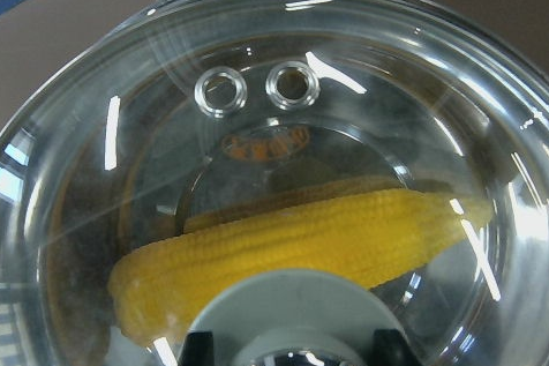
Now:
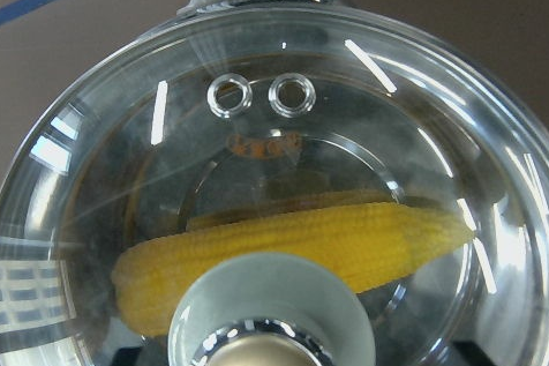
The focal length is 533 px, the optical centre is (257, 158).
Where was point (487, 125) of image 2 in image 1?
[498, 96]
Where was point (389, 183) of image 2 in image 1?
[396, 167]
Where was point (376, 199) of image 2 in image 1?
[384, 185]
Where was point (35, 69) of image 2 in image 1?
[14, 73]
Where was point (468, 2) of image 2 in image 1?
out of view
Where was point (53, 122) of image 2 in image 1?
moved
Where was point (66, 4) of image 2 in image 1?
[41, 1]
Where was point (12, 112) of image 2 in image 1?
out of view
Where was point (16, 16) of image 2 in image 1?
out of view
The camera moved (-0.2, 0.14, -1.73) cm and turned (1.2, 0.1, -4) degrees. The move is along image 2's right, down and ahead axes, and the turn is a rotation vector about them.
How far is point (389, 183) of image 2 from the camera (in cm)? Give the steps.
Same point in image 1: (396, 167)
Lens distortion: small
Corrected for the turn = (396, 167) rotated by (-1.2, -0.1, 4) degrees = (394, 188)
Parallax in x = 394 − 389 = 5 px, too small to triangulate
Depth by eye ≈ 26.3 cm
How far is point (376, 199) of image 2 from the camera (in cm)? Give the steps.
Same point in image 1: (384, 185)
Lens distortion: small
Corrected for the turn = (384, 185) rotated by (-1.2, -0.1, 4) degrees = (381, 205)
Parallax in y = 205 − 199 = 6 px, too small to triangulate
Depth by eye ≈ 26.6 cm
